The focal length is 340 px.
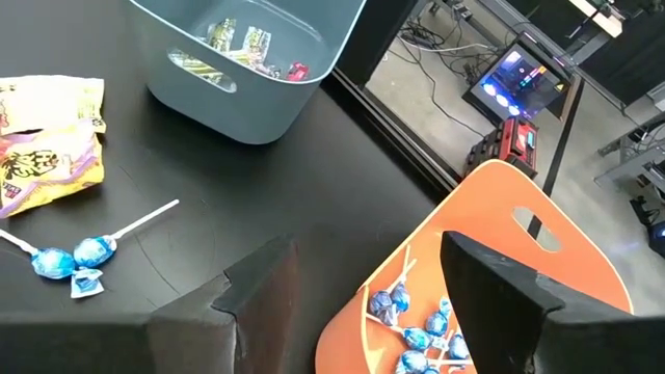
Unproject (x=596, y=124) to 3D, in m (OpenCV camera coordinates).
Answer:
(2.630, -0.651, 3.371)

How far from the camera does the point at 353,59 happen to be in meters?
1.80

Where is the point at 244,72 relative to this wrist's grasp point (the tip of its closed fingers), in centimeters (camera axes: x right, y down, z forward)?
(-8.3, -10.9, 15.3)

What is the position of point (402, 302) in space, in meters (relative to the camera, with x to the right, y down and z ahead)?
(0.063, 0.109, 0.321)

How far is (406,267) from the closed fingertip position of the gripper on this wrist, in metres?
0.26

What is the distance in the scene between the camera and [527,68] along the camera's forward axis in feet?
7.26

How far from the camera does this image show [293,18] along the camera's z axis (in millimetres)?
463

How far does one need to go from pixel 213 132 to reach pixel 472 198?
11.14 inches

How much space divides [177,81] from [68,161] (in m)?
0.11

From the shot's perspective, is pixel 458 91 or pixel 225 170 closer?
pixel 225 170

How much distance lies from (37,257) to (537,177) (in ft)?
8.49

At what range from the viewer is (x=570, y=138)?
9.501 ft

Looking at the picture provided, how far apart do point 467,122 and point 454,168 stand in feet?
1.77

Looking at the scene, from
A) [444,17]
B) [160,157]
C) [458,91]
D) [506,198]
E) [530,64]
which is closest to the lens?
[160,157]

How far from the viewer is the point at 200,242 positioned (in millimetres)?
284

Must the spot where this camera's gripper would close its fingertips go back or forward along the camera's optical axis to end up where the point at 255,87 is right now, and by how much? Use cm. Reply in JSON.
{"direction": "forward", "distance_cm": 16.3}

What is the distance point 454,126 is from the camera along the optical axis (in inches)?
86.66

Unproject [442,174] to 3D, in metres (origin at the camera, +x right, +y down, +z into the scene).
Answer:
(0.142, -0.019, 0.454)

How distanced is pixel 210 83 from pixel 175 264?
15.3cm

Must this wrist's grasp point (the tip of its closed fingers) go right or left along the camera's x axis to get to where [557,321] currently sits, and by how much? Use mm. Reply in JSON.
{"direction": "right", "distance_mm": 27}

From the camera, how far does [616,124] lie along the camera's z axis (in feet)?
11.80

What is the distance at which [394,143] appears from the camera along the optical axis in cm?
46.3

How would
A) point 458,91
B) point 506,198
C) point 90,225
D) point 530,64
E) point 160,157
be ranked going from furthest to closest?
1. point 458,91
2. point 530,64
3. point 506,198
4. point 160,157
5. point 90,225

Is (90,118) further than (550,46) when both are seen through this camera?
No

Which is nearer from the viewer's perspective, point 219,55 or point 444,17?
point 219,55

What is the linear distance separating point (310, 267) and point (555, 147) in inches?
116.70

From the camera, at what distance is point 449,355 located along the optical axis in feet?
1.04
